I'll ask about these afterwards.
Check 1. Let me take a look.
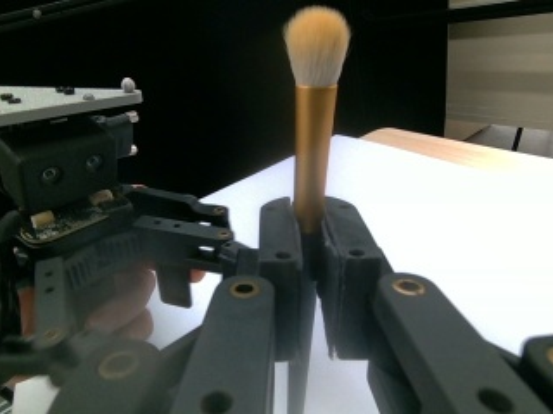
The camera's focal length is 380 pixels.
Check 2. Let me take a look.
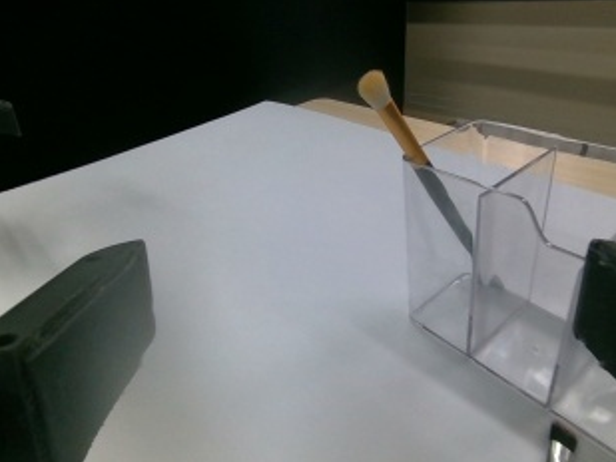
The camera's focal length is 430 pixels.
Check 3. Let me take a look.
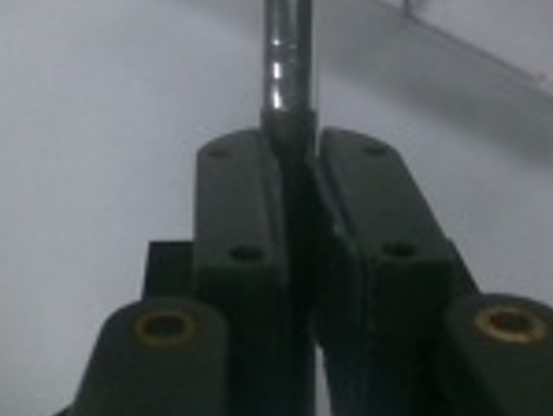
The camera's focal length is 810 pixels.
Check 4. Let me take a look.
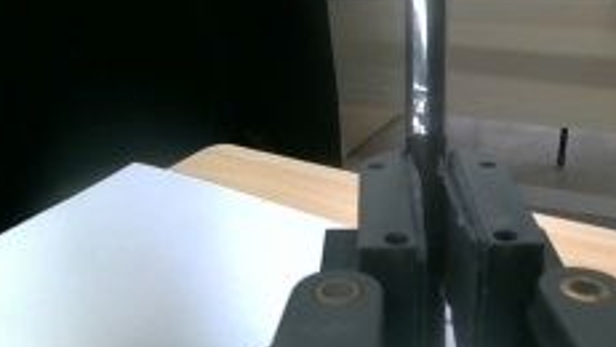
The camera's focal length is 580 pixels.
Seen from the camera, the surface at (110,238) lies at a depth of 489 mm.
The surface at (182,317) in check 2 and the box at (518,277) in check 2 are 197 mm apart.
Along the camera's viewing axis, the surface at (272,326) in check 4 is 354 mm out.
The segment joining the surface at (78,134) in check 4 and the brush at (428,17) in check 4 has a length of 1097 mm.
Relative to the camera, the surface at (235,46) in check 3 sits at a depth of 173 mm.
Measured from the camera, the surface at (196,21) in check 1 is 869 mm away.
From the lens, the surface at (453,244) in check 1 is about 332 mm away.
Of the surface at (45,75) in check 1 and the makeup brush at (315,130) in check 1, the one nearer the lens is the makeup brush at (315,130) in check 1.
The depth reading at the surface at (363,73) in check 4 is 1742 mm.
